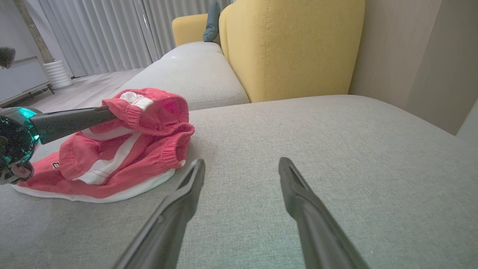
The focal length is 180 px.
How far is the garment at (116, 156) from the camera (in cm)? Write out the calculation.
Physical size ~ 18.6 cm
Edges: (69, 199), (182, 98)
Size in pixels = sqrt((182 - 69)**2 + (199 - 98)**2) = 152 px
Distance = focal length * physical size / size in pixels = 180 * 18.6 / 152 = 22.0 cm
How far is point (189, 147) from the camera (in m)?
0.282
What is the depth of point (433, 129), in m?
0.287
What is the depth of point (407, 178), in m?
0.205
